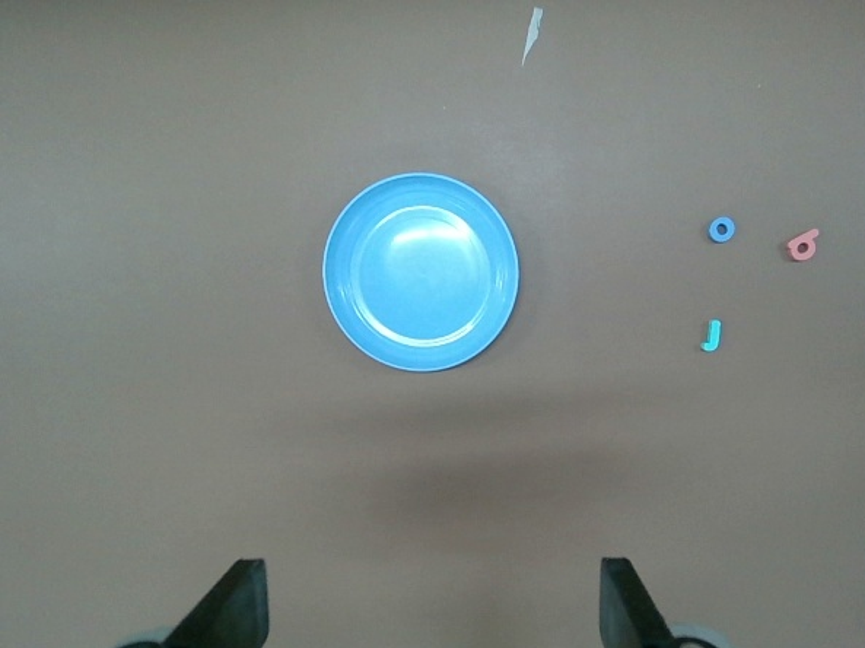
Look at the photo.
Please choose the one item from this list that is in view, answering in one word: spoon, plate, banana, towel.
Plate
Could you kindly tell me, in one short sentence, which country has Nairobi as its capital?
Nairobi is the capital of Kenya.
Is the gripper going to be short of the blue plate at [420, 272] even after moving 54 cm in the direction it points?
No
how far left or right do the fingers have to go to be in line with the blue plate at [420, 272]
Left 4.2 cm
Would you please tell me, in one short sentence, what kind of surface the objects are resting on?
They are resting on a plain, greyish-brown flat surface.
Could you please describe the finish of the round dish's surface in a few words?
Smooth and glossy, without a printed pattern
